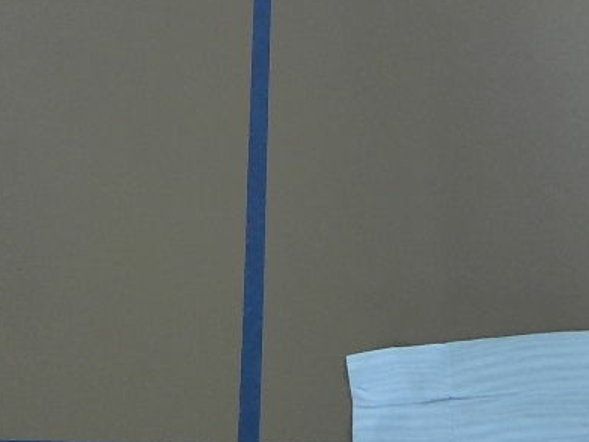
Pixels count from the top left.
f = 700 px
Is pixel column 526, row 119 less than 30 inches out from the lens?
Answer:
Yes
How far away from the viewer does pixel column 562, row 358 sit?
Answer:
The distance from the camera to pixel column 562, row 358 is 13.7 inches.
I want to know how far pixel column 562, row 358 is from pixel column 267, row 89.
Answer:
Measured point to point, pixel column 562, row 358 and pixel column 267, row 89 are 8.1 inches apart.
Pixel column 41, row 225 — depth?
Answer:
The camera's distance to pixel column 41, row 225 comes out to 13.7 inches.
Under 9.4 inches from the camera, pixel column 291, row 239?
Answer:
No
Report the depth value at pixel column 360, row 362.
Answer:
The camera is separated from pixel column 360, row 362 by 13.4 inches.
